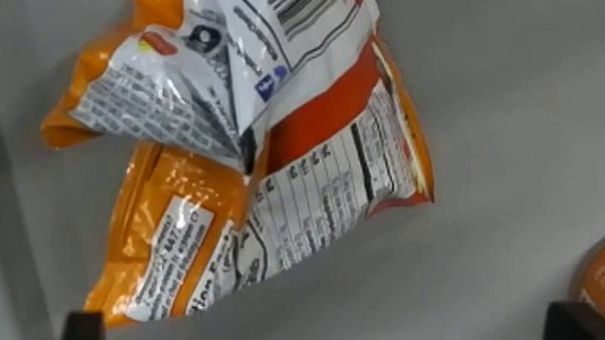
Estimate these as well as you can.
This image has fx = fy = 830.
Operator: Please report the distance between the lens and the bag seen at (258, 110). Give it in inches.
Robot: about 8.4in
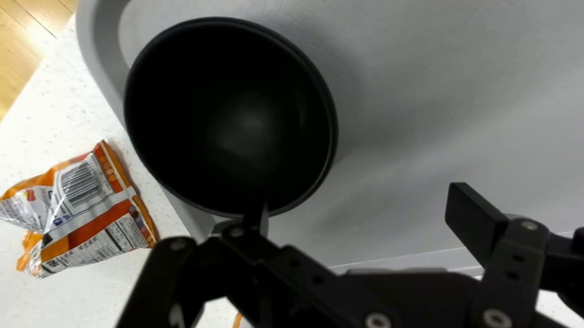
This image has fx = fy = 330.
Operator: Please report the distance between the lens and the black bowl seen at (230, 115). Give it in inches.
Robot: about 9.2in
